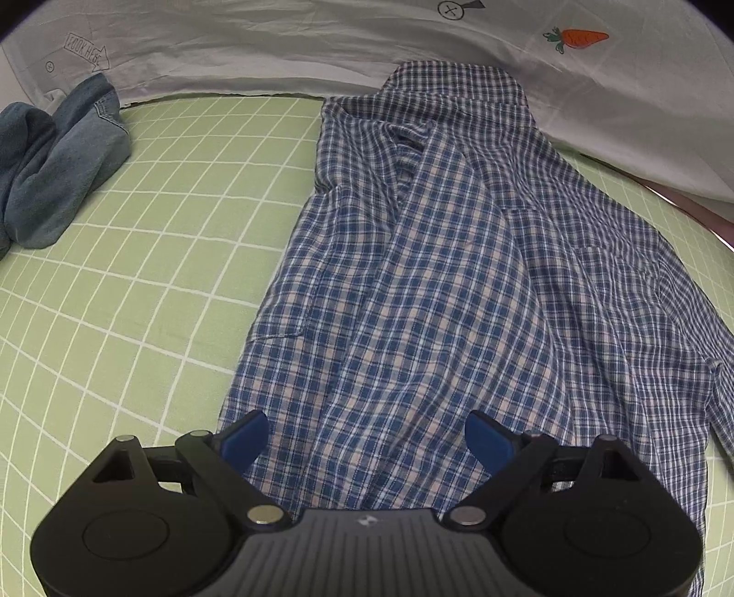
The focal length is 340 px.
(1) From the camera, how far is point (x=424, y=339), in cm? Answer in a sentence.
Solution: The camera is separated from point (x=424, y=339) by 17.0 centimetres.
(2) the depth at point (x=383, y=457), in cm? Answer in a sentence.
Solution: Seen from the camera, point (x=383, y=457) lies at a depth of 14.7 centimetres.
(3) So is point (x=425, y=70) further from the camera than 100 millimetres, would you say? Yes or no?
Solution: Yes.
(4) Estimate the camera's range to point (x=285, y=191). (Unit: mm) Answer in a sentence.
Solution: Point (x=285, y=191) lies at roughly 260 millimetres from the camera.
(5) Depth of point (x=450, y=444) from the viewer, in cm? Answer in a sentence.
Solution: Relative to the camera, point (x=450, y=444) sits at a depth of 15.8 centimetres.
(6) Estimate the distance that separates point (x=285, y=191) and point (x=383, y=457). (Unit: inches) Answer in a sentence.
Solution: The direct distance between point (x=285, y=191) and point (x=383, y=457) works out to 8.7 inches.
